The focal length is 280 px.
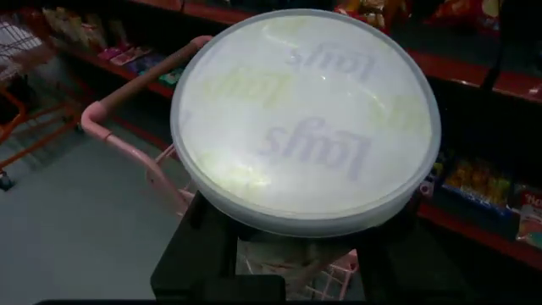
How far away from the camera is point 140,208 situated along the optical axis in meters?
1.435

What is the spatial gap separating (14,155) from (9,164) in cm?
7.1

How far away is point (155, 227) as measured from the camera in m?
1.366

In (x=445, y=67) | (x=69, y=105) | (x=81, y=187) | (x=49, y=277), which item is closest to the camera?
(x=445, y=67)

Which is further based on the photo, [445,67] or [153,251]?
[153,251]

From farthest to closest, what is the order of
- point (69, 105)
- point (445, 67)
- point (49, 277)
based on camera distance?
point (69, 105) → point (49, 277) → point (445, 67)

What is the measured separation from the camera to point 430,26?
27.93 inches

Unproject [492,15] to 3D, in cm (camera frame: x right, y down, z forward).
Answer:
(50.3, -32.4, 63.3)

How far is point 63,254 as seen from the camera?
129.1 cm

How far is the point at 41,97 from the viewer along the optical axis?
2.029 m

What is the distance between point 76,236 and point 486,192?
170.2 centimetres

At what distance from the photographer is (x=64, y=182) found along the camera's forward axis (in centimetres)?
155.2

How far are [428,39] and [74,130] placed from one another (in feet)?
6.643

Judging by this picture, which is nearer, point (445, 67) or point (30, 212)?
point (445, 67)

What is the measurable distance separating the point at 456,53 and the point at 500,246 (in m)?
0.524

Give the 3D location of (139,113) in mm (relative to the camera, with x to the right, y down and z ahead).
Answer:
(-888, -291, 1831)

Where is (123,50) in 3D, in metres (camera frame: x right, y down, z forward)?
(-0.849, -0.604, 1.557)

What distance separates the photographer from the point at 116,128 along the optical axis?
5.912ft

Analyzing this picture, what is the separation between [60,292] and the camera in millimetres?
1186

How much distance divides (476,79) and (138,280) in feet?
4.552

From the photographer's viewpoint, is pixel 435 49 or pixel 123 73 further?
pixel 123 73

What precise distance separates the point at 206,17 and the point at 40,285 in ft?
4.394

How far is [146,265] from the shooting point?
4.092 feet
